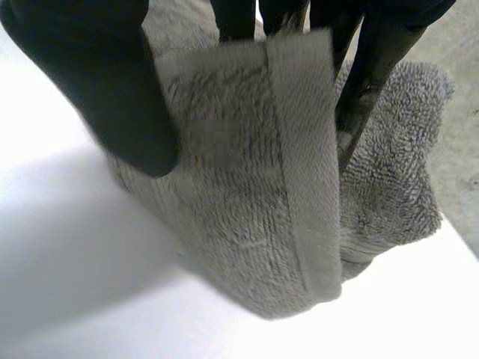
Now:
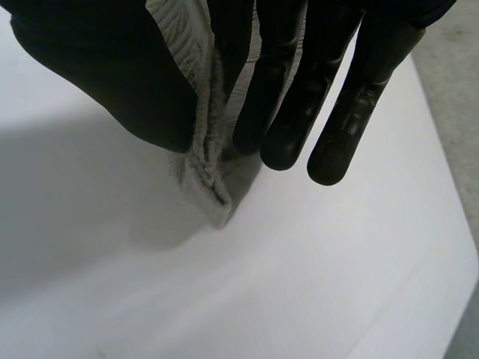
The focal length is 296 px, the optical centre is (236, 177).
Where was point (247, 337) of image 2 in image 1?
out of view
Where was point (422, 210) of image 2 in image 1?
out of view
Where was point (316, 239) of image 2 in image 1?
out of view
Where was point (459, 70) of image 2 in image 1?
out of view
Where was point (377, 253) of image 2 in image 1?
out of view
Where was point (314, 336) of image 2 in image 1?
out of view
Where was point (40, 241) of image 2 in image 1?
out of view
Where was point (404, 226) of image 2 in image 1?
out of view
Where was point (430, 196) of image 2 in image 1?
out of view
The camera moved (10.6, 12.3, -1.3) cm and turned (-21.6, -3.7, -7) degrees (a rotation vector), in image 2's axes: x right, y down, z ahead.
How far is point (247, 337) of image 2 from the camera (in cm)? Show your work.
Match in image 1: out of view, so can't triangulate
Estimated depth: about 21.3 cm
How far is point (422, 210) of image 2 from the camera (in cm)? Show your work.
Match in image 1: out of view, so can't triangulate
Estimated depth: about 43.9 cm
